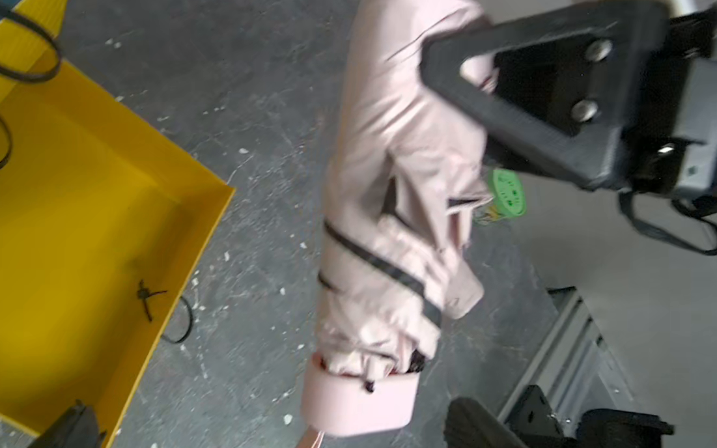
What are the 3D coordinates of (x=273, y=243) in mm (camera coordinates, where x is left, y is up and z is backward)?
(83, -16, -410)

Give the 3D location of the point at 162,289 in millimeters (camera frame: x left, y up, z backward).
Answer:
(145, -45, -305)

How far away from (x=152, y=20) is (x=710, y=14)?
0.399 metres

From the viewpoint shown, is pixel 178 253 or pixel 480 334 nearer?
pixel 178 253

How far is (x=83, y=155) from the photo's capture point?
0.996ft

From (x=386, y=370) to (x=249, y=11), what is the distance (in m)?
0.430

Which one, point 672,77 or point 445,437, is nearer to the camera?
point 445,437

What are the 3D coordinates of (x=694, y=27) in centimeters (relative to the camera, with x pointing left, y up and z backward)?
(-11.3, 6.5, -17.2)

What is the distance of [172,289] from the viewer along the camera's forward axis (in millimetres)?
288

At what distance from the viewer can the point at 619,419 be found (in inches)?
18.28

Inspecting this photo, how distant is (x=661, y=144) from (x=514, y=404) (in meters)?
0.473

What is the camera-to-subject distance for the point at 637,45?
0.173 m

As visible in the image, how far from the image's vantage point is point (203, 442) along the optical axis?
319 mm

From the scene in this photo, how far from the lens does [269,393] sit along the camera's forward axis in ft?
1.205

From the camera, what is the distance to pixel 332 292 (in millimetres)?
172

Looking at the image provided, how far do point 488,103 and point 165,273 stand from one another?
25.7 centimetres

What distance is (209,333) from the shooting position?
13.50 inches

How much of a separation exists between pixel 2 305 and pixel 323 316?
0.739ft

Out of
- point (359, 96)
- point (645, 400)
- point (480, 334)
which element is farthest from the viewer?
point (645, 400)

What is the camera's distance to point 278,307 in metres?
0.396

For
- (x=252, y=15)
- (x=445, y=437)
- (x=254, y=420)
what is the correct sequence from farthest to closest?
(x=252, y=15)
(x=254, y=420)
(x=445, y=437)

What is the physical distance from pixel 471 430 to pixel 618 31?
146mm

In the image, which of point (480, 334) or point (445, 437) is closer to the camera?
point (445, 437)
